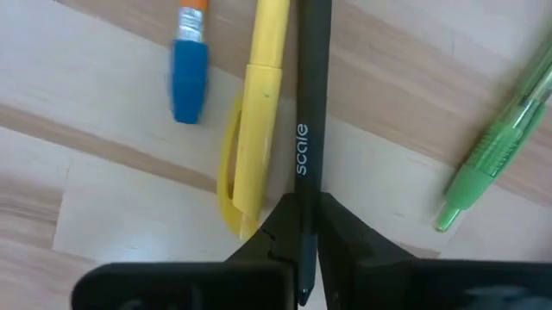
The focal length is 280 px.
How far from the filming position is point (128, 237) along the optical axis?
0.11m

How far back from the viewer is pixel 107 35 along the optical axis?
0.08 m

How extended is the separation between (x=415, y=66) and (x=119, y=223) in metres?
0.12

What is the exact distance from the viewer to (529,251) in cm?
12.7

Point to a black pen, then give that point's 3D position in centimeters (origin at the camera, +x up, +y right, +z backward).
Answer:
(301, 102), at (1.7, 0.8, -8.9)

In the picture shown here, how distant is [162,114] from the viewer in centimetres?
9.3

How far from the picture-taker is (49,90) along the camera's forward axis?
8.8 centimetres

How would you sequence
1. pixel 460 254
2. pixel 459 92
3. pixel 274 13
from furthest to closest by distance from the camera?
pixel 460 254, pixel 459 92, pixel 274 13

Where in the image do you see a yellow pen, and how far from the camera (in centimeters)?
(258, 112), 8.7 centimeters

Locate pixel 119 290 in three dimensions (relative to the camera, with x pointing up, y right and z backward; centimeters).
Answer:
(-1.7, -2.0, -3.5)

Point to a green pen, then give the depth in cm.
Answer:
(495, 147), 10.0 cm

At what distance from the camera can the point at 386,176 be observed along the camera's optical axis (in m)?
0.11

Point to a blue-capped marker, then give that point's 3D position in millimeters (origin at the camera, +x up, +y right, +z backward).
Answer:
(187, 77), at (23, -26, -83)

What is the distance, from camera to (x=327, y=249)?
0.08 metres

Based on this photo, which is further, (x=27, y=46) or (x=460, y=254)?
(x=460, y=254)

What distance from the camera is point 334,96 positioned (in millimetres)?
97

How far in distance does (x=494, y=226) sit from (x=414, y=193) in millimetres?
43

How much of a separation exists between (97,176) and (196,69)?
5.3cm

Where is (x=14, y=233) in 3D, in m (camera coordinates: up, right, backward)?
(-0.028, -0.096, -0.101)

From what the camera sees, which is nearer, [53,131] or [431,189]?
[53,131]

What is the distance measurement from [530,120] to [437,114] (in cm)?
3.1
